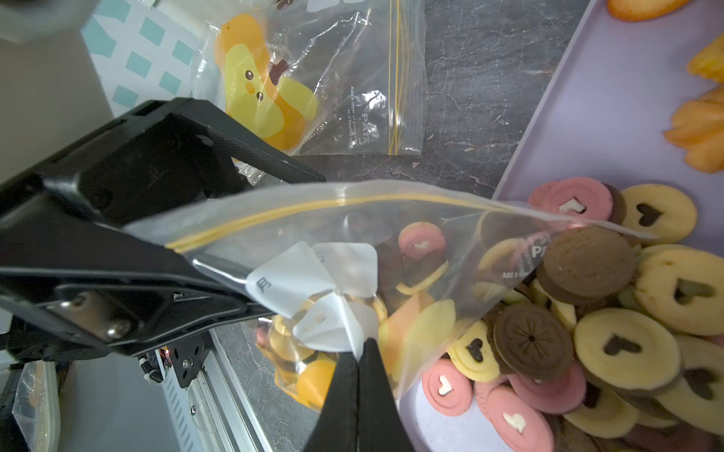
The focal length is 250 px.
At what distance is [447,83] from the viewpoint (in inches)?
8.48

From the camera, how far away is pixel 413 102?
221mm

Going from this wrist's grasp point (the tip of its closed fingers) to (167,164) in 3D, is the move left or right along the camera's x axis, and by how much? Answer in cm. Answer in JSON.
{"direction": "left", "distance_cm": 9.3}

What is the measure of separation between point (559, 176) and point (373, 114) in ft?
0.477

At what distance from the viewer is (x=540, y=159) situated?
0.544ft

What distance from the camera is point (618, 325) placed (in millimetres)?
104

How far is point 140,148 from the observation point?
0.358 ft

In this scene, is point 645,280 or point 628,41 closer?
point 645,280

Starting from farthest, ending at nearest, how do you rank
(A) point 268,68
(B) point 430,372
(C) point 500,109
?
(A) point 268,68, (C) point 500,109, (B) point 430,372

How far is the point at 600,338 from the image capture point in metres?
0.106

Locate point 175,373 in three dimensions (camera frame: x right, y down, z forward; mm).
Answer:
(-245, 197, 344)

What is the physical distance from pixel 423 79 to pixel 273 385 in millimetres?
307

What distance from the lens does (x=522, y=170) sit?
170mm

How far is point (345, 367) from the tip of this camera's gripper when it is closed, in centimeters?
1.8

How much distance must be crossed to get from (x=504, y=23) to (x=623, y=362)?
21.9 cm

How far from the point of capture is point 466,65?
0.209 m

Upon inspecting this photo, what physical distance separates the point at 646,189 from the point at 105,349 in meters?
0.266

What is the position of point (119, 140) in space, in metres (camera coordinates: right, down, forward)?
(-0.096, -0.030, 0.103)

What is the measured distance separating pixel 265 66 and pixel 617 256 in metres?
0.278

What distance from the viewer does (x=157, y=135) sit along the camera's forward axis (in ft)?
0.386

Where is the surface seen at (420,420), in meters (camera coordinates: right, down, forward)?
(0.045, 0.130, 0.174)

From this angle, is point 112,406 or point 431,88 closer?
point 431,88

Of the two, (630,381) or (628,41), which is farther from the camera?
(628,41)

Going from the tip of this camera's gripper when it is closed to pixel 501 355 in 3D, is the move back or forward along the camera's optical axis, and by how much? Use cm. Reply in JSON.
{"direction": "forward", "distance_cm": 2.4}

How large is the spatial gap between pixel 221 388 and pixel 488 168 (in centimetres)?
35.1

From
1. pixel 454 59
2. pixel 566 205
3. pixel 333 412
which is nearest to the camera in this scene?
pixel 333 412

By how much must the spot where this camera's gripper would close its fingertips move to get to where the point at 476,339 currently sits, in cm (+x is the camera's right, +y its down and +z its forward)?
(6.7, 1.3, 4.8)
